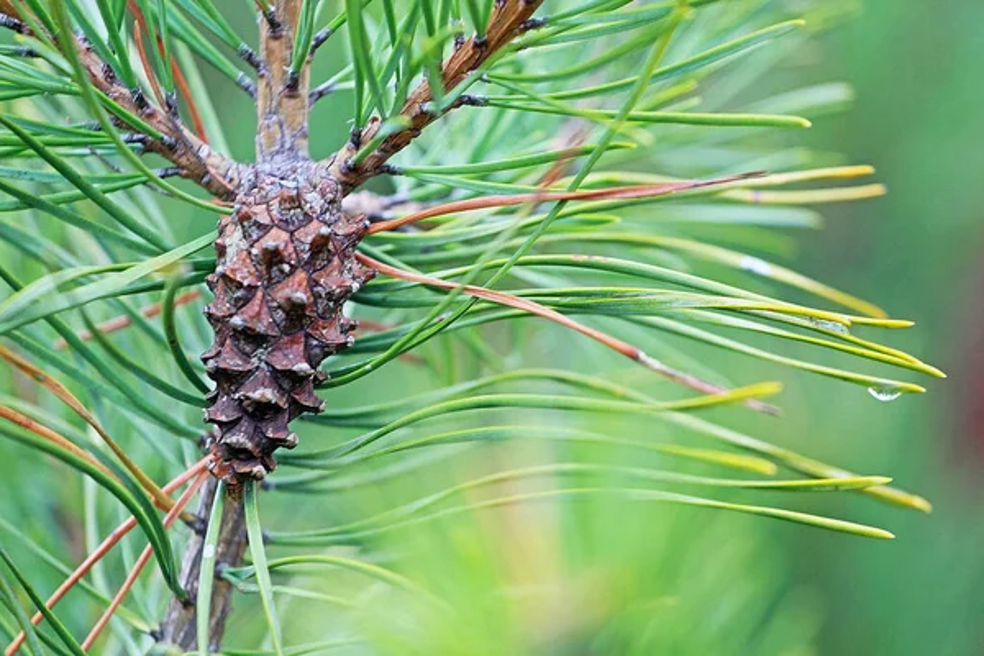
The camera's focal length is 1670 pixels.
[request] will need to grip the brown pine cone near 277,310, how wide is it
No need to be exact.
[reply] 2cm
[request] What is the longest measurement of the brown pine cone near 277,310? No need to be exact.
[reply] 4cm
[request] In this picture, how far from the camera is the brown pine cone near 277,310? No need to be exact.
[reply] 22cm
